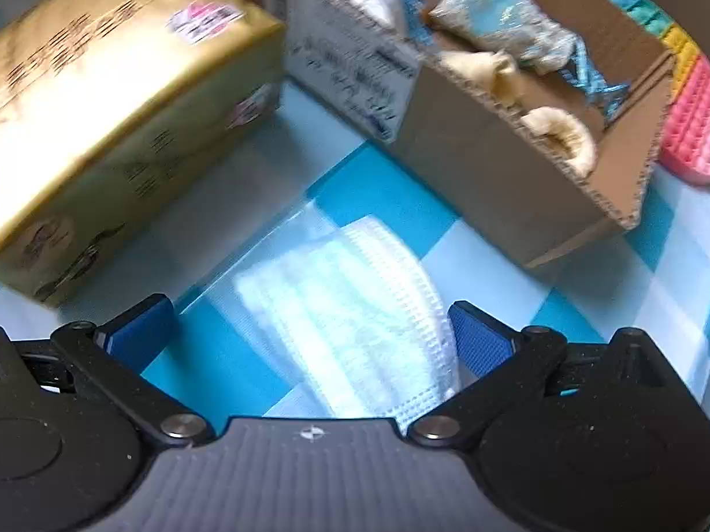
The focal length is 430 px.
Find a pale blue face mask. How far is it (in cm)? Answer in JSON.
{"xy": [350, 304], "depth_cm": 13.7}
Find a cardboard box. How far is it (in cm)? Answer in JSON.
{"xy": [456, 138], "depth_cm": 15.0}
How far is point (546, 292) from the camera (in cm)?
17.5
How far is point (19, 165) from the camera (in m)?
0.110
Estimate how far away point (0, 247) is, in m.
0.102
